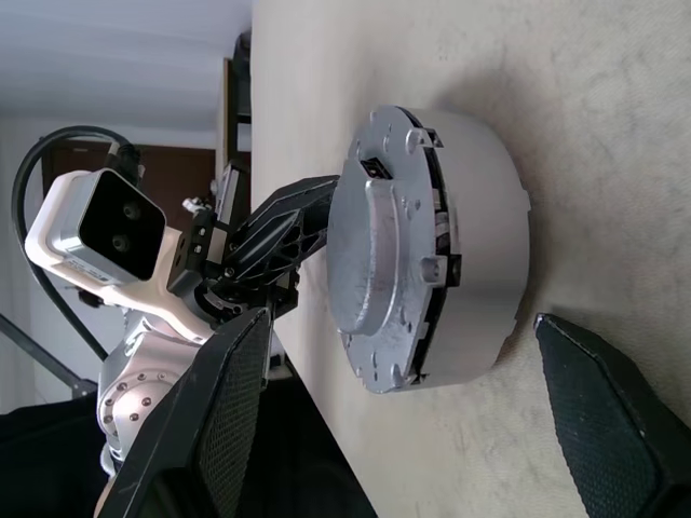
**For my depth test, please say which of the spot at 384,223 and the spot at 591,364 is the farther object.**
The spot at 384,223.

**How far back from the lens is the spot at 567,383? (Unit: cm)**
Roughly 8.2 cm.

**Say the depth of the spot at 202,424. (Unit: cm)**
Roughly 6.4 cm.

**Which is the far one, the spot at 481,332 or the spot at 266,204?**
The spot at 266,204.

**Say the depth of the spot at 567,144. (Unit: cm)**
Roughly 9.6 cm.

**I want to know how far the spot at 266,204 is from the spot at 591,364. (Unit: cm)**
Roughly 14.2 cm.

